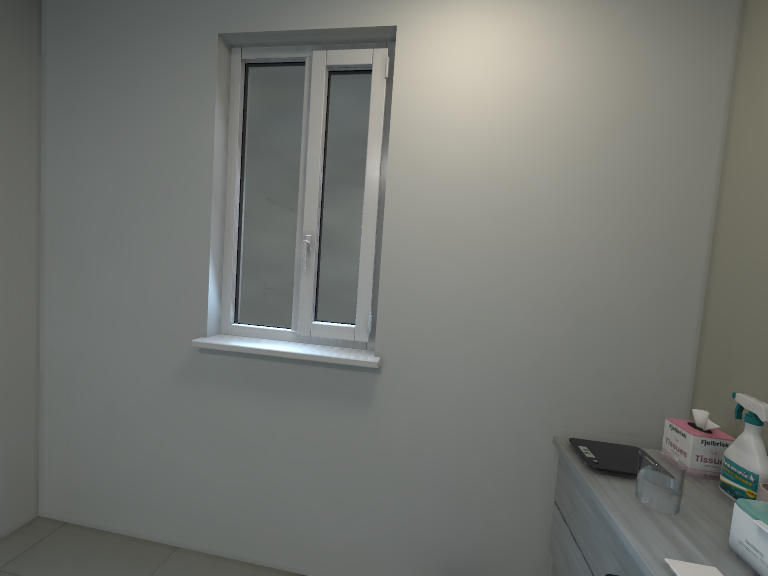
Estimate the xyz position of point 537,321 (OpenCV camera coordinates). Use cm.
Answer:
(56.6, 12.4, 119.8)

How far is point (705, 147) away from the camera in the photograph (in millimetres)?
1088

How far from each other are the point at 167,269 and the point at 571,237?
1.647m

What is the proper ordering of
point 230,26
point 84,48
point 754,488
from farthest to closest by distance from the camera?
point 84,48
point 230,26
point 754,488

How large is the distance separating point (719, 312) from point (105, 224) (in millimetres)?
2402

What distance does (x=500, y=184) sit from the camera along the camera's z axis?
3.919ft

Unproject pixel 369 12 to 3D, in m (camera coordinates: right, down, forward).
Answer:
(-0.055, -1.050, 1.238)

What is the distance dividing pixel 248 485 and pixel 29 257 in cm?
143.9

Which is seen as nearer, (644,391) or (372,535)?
(644,391)

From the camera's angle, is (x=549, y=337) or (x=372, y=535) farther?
(x=372, y=535)

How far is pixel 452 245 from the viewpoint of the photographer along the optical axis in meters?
1.232

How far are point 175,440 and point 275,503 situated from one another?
0.533 meters

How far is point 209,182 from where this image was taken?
1.374 m

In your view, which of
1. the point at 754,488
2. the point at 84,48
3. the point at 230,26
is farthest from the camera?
the point at 84,48

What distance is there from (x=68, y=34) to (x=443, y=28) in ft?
5.418

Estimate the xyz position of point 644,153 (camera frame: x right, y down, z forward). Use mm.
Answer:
(896, -463, 1117)

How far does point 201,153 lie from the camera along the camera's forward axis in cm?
137.4

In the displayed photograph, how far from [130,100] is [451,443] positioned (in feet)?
6.492

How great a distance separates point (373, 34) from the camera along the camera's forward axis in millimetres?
1281

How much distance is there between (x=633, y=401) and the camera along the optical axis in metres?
1.160

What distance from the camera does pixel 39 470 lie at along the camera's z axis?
1.588 metres

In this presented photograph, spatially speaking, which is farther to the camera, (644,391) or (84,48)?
(84,48)

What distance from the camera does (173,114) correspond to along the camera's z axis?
138.5cm
